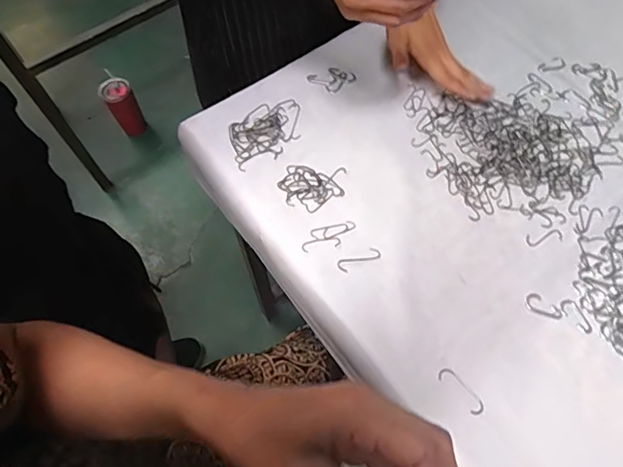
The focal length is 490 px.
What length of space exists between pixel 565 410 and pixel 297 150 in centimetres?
38.0

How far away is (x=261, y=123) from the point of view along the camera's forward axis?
59.2 centimetres

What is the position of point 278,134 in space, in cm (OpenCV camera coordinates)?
(-3.9, -11.8, 58.7)

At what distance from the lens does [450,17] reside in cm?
70.7

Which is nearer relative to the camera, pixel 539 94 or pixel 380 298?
pixel 380 298

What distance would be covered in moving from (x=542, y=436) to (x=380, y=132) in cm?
35.8

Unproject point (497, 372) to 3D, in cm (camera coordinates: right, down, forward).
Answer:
(17.6, 13.2, 46.6)

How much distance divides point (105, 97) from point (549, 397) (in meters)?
1.35

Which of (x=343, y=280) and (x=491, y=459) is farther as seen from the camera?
(x=343, y=280)

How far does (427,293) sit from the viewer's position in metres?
0.50

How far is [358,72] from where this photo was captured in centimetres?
63.0

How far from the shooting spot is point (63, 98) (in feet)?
4.80

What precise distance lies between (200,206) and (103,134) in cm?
37.8

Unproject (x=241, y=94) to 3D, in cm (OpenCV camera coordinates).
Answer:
(-8.8, -17.4, 61.5)

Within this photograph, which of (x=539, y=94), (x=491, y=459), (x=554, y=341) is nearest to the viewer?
(x=491, y=459)

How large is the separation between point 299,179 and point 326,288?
13.4 centimetres

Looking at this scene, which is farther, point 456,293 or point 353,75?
point 353,75

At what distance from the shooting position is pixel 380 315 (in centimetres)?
48.8

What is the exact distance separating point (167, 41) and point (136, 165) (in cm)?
37.9

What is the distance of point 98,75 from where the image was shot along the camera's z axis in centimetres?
143.2

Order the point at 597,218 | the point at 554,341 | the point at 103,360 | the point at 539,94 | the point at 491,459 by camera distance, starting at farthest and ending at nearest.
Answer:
the point at 539,94, the point at 597,218, the point at 554,341, the point at 491,459, the point at 103,360

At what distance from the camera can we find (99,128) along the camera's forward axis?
1516mm

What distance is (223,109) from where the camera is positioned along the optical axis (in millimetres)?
602
